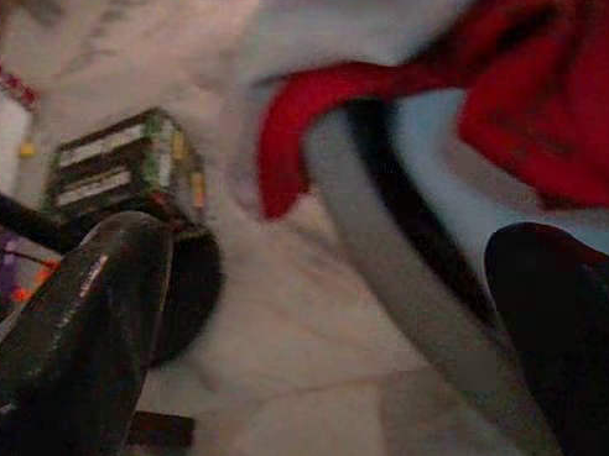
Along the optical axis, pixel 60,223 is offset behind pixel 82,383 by seven hundred twenty-seven millimetres.
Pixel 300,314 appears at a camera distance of seven hundred seventy millimetres.
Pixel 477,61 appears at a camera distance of one hundred twenty-seven millimetres.
